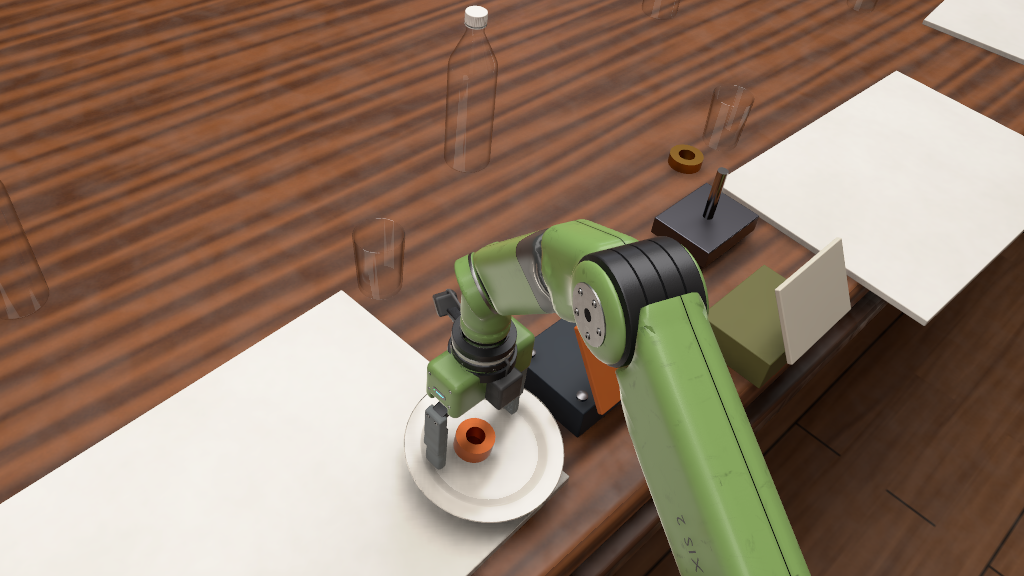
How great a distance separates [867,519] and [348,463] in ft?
4.424

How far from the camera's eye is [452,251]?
1.236 meters

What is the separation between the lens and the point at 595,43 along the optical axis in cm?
167.5

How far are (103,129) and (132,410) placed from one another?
565 millimetres

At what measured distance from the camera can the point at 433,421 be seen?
866 mm

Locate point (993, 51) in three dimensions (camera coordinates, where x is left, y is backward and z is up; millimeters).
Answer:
(-1002, -1790, 492)

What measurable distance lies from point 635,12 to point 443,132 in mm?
592

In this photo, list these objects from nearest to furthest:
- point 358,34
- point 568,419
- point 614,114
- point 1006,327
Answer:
point 568,419 < point 614,114 < point 358,34 < point 1006,327

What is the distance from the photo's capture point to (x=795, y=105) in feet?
5.200

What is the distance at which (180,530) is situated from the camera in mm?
893

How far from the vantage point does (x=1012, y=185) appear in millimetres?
1451

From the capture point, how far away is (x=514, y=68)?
5.205 feet

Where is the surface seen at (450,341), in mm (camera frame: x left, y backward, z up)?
(61, -856, -53)

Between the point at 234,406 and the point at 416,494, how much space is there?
0.244 metres

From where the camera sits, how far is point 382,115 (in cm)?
144.9

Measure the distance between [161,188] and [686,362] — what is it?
101.9 cm

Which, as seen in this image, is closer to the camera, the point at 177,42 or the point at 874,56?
the point at 177,42

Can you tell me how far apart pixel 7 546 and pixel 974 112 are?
1661 millimetres

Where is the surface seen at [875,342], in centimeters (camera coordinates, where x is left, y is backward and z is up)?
(-94.5, -223.7, -14.2)

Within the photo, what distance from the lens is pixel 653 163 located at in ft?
4.671

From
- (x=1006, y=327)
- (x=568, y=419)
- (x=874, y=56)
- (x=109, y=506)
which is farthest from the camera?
(x=1006, y=327)

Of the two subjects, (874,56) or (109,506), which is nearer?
(109,506)
